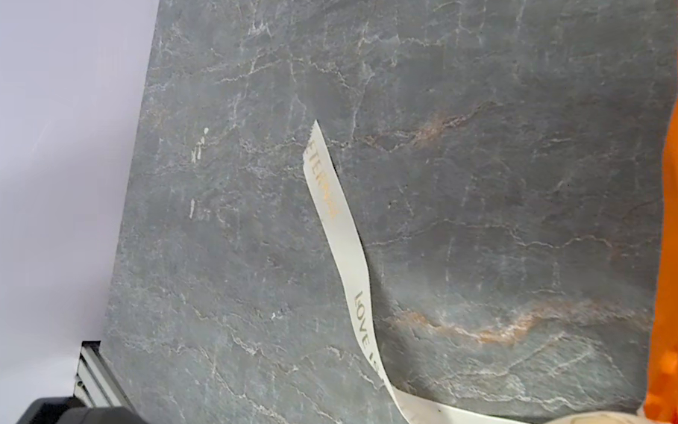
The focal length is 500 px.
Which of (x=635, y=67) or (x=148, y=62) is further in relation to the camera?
(x=148, y=62)

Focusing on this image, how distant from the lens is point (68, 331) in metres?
0.638

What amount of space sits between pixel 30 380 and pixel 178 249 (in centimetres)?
33.4

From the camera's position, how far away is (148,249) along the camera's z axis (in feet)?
1.777

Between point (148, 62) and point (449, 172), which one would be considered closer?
point (449, 172)

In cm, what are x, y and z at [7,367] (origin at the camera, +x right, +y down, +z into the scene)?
(-42.6, 18.8, 60.9)

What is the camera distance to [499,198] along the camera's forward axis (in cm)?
25.8

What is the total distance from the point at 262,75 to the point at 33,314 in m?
0.434

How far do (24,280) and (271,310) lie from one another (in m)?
0.395

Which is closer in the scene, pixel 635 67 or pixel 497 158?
pixel 635 67

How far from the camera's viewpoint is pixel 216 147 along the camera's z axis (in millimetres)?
460

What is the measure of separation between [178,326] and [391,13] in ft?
1.062

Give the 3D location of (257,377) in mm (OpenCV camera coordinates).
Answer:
(-64, 122, 378)

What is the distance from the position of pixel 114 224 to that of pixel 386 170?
1.455 feet

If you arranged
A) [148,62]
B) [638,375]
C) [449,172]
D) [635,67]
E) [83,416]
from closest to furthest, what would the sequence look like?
[83,416], [638,375], [635,67], [449,172], [148,62]

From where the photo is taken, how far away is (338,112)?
0.352 meters

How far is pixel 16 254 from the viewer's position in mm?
579

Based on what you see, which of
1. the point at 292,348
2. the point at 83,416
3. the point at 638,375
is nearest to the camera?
the point at 83,416

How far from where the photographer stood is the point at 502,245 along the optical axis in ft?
0.829

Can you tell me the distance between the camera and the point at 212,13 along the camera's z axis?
1.610 feet

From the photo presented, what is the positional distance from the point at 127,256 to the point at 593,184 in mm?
508

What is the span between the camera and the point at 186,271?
1.571ft

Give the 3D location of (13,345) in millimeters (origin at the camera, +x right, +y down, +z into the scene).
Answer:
(-413, 159, 604)
